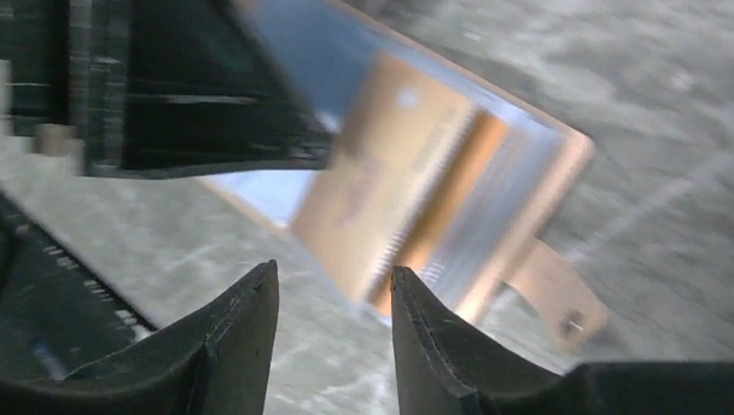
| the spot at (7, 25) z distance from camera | 12 centimetres |
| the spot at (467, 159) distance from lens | 19 centimetres |
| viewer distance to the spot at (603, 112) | 19 centimetres |
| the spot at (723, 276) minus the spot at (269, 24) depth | -5 centimetres |
